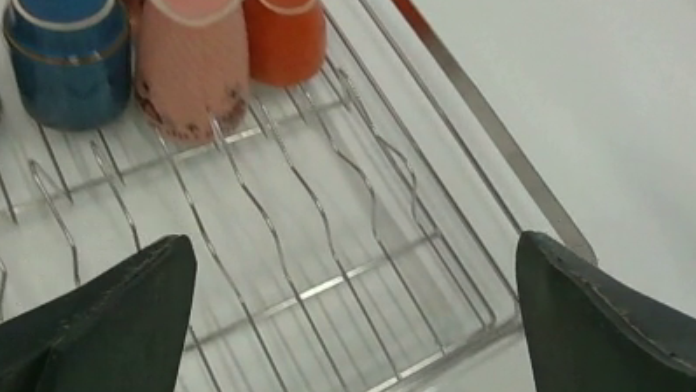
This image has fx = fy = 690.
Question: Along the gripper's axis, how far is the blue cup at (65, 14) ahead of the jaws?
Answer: 19 cm

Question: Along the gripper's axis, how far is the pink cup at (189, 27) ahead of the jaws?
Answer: 19 cm

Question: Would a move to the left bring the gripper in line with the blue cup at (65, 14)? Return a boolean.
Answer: true

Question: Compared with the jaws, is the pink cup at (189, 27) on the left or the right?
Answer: left

